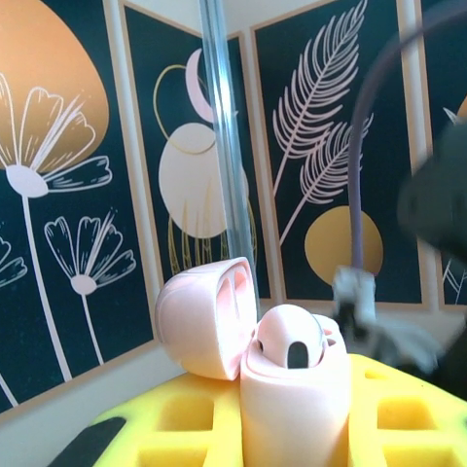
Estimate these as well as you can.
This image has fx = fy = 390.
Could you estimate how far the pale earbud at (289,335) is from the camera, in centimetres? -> 6.8 cm
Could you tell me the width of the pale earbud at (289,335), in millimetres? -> 14 mm
